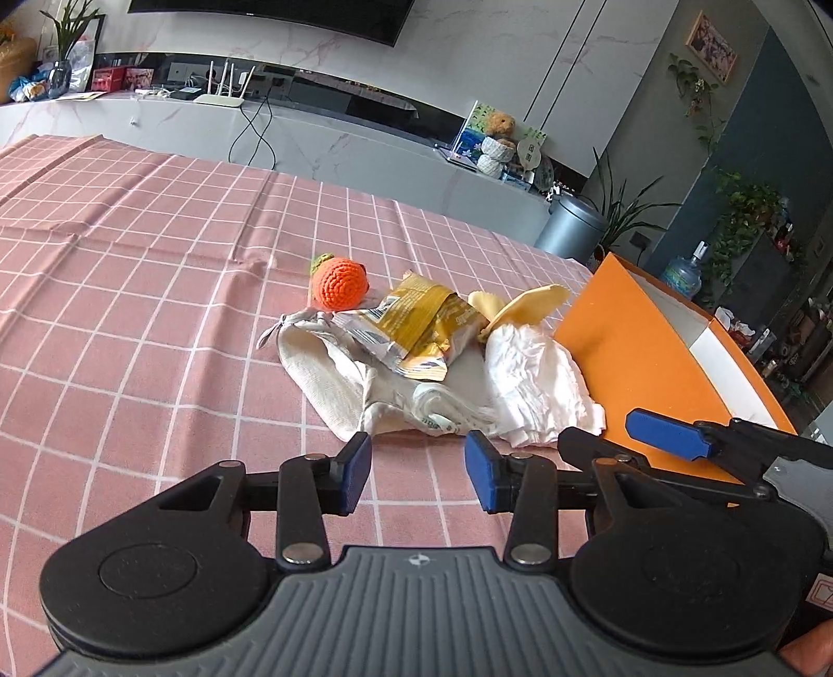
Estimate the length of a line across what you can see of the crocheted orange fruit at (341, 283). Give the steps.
Actual size ≈ 4.3 cm
Opposite edges: (311, 283), (368, 283)
Size in the image = 368 − 311 = 57 px
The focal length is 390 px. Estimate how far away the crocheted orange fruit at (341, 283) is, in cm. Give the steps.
Distance = focal length × actual size ÷ size in the image = 390 × 4.3 ÷ 57 = 29.4 cm
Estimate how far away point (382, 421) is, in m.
0.212
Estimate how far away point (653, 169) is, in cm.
174.4
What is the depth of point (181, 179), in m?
0.379
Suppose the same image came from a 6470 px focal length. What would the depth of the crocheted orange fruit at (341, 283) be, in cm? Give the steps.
Distance = focal length × actual size ÷ size in the image = 6470 × 4.3 ÷ 57 = 488.1 cm
